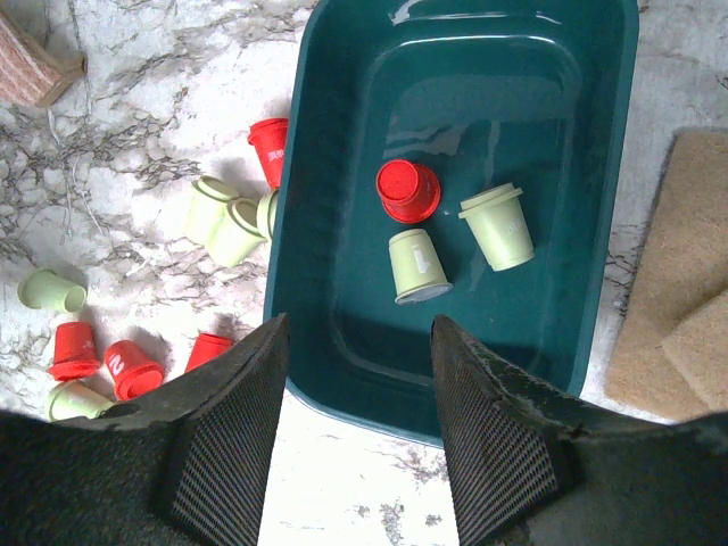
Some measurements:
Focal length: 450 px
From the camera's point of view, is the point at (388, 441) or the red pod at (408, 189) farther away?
The point at (388, 441)
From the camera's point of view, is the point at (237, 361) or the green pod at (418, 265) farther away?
The green pod at (418, 265)
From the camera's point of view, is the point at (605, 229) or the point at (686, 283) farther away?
The point at (686, 283)
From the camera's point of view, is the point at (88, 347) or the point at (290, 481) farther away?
The point at (88, 347)
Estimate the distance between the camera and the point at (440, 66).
28 centimetres
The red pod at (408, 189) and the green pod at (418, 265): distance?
4 centimetres
